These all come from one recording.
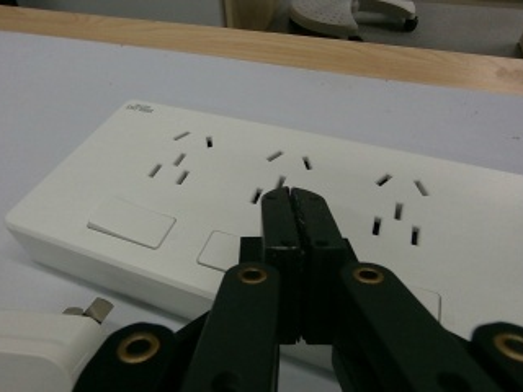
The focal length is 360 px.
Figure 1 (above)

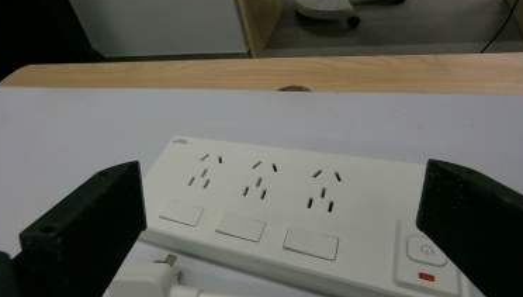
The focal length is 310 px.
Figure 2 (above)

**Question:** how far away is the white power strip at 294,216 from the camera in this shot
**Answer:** 18.7cm

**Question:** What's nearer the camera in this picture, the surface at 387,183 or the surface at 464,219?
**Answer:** the surface at 464,219

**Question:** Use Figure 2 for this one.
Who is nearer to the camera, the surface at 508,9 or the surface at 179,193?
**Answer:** the surface at 179,193

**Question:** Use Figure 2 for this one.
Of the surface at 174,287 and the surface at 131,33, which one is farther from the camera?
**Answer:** the surface at 131,33

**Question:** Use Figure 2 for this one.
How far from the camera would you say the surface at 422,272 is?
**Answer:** 15.0cm

